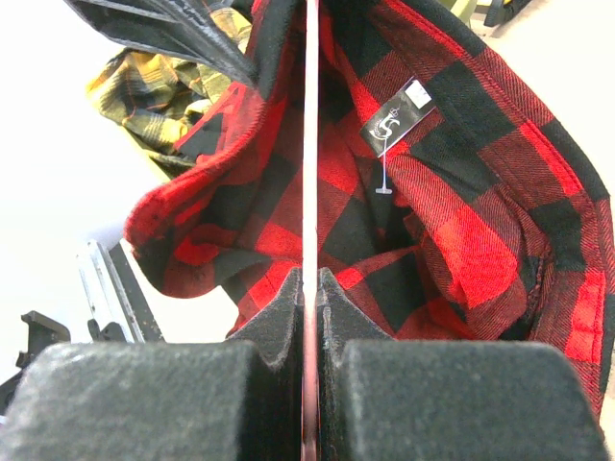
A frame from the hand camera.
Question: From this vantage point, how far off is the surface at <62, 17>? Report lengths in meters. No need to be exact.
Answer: 0.47 meters

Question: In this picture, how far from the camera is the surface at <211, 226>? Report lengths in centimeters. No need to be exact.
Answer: 20 centimeters

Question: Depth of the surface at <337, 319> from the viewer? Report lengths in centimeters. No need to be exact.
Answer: 9 centimeters

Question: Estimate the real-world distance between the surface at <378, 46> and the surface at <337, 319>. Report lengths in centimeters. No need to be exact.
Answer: 12 centimeters

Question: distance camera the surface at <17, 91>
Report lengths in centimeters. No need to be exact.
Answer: 48 centimeters

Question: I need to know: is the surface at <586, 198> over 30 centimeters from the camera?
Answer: nope

